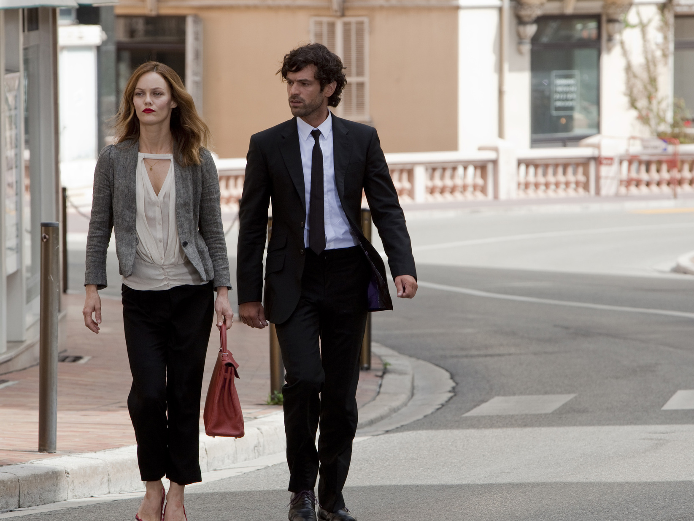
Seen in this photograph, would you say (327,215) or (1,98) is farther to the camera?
(1,98)

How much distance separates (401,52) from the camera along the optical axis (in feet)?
185

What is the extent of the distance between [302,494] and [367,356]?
29.1 ft

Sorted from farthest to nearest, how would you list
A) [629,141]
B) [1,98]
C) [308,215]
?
[629,141] > [1,98] > [308,215]

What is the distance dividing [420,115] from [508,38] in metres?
2.57

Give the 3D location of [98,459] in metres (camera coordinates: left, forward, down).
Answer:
(1.16, 12.21, 0.93)

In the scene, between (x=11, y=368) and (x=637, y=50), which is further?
(x=637, y=50)

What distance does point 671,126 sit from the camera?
58.5 metres

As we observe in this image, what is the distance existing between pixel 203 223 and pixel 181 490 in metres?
1.05

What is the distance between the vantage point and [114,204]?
10027 millimetres

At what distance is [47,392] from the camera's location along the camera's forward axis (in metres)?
12.4

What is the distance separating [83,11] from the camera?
50.0 meters

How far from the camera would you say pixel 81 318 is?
23.5 meters

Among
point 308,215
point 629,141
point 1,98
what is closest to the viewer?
point 308,215

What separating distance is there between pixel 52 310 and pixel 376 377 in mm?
6809

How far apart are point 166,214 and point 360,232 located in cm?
77

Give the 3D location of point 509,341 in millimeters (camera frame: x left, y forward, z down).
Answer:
(-1394, 22340, 697)

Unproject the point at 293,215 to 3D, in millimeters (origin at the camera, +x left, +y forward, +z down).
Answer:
(207, 10149, -173)

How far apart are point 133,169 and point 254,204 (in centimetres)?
53

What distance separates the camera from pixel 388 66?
56.6 meters

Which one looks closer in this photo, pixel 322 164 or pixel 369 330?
pixel 322 164

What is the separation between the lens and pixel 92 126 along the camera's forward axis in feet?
164

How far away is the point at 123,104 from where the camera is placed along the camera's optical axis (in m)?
10.2
